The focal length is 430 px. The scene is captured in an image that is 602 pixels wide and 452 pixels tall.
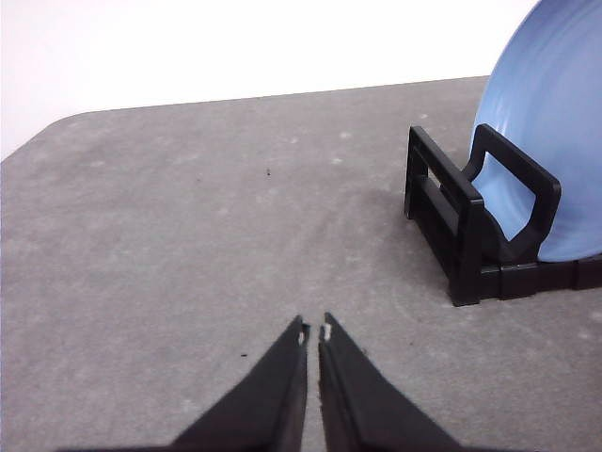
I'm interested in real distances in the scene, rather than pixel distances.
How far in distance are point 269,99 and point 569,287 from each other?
21.25 inches

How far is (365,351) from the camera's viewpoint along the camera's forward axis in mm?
255

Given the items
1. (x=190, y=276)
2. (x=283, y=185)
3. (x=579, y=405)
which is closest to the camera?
(x=579, y=405)

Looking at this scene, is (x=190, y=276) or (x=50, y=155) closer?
(x=190, y=276)

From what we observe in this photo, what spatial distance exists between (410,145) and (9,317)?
1.063 feet

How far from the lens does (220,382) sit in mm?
244

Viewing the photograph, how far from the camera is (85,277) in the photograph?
0.334 metres

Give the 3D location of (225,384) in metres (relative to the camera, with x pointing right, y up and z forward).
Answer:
(-0.050, -0.090, 0.242)

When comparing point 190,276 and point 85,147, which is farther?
point 85,147

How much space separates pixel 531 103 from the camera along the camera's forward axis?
1.147ft

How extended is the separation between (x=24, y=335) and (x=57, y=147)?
1.265ft

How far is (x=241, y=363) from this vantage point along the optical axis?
0.254m

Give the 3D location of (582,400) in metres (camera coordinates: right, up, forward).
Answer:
(0.138, -0.090, 0.219)

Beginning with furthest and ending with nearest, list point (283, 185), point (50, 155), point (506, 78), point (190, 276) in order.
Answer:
point (50, 155) → point (283, 185) → point (506, 78) → point (190, 276)

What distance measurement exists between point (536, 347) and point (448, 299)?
5.8 cm

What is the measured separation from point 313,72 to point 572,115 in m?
0.437

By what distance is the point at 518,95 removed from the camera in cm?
35.8

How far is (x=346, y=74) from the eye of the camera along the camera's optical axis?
688mm

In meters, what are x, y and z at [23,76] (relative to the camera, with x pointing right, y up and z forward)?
(-0.445, 0.228, 0.656)

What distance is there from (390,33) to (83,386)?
61.0cm

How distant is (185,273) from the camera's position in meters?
0.328

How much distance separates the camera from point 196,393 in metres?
0.239

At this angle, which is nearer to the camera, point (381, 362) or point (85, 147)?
point (381, 362)
